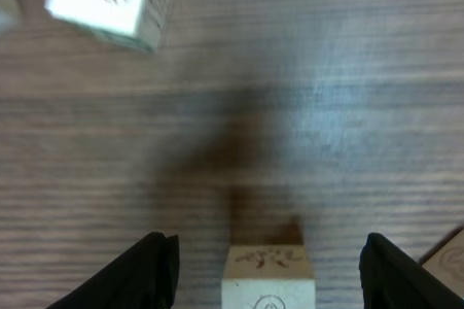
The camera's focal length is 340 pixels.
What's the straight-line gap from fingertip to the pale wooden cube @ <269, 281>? 0.018 metres
